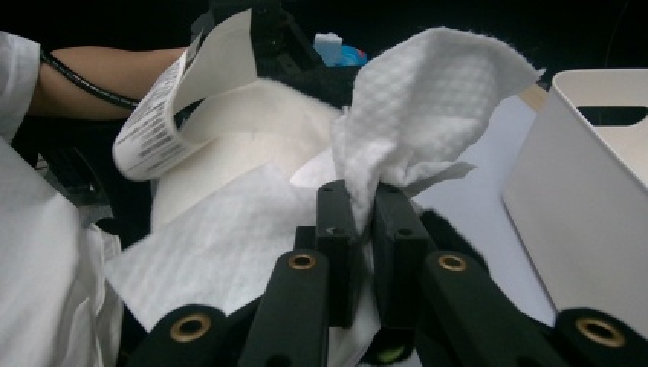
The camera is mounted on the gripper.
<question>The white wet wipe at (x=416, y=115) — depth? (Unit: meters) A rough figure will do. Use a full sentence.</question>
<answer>In this image, the depth of the white wet wipe at (x=416, y=115) is roughly 0.11m.</answer>
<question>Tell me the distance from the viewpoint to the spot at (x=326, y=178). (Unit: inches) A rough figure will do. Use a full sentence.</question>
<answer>The spot at (x=326, y=178) appears at a camera distance of 5in.</answer>
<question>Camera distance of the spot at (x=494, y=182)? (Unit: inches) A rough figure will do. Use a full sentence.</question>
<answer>The estimated depth of the spot at (x=494, y=182) from the camera is 16in.</answer>
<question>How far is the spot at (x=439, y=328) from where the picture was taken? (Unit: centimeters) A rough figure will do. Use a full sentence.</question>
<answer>Looking through the camera, the spot at (x=439, y=328) is about 7cm away.</answer>
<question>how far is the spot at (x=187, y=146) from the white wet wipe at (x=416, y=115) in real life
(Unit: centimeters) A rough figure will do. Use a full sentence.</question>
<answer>A string stretched from the white wet wipe at (x=416, y=115) to the spot at (x=187, y=146) would measure 12cm.</answer>
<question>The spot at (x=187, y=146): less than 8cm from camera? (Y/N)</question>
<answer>N</answer>
